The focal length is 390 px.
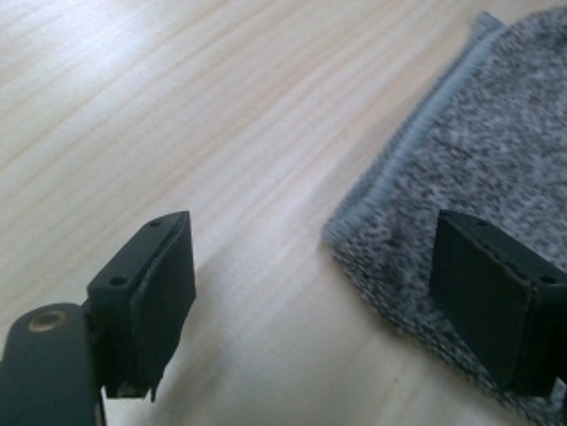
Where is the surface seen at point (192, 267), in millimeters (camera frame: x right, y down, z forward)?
(-26, 15, 109)

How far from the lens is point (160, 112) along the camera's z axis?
0.466 ft

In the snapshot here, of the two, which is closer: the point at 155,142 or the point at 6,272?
the point at 6,272

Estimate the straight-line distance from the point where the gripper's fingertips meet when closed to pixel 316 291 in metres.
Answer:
0.02

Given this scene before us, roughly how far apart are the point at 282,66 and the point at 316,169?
0.05m

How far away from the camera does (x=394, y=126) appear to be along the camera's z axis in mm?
146

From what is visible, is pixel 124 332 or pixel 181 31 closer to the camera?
pixel 124 332

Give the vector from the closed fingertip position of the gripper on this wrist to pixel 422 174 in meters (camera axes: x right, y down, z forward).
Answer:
(0.034, -0.019, 0.001)

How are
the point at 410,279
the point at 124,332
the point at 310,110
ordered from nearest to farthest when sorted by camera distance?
1. the point at 124,332
2. the point at 410,279
3. the point at 310,110

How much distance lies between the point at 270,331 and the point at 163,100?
9.3 centimetres

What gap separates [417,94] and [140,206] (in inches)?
4.44

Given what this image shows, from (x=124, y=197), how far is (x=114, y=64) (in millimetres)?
60

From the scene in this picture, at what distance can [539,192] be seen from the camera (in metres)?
0.12

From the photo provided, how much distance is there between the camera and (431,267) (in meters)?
0.10

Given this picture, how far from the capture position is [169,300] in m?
0.08

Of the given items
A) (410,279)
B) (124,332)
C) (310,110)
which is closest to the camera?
(124,332)

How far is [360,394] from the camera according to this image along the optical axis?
0.11 metres

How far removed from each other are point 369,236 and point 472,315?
30mm

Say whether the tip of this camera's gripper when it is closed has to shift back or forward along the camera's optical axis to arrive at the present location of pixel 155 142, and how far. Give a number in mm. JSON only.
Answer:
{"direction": "forward", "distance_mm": 23}

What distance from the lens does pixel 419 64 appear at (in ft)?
0.52

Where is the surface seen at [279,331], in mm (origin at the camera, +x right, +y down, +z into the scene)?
(-1, 35, 113)

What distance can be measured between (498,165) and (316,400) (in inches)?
3.62

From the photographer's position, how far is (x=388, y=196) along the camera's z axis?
0.11m

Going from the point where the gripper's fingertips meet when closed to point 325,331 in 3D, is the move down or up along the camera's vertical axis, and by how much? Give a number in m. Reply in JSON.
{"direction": "down", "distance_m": 0.027}

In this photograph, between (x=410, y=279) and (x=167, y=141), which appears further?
(x=167, y=141)

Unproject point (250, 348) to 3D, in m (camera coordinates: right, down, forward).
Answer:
(-0.009, 0.039, 0.110)

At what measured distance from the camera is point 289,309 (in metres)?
0.12
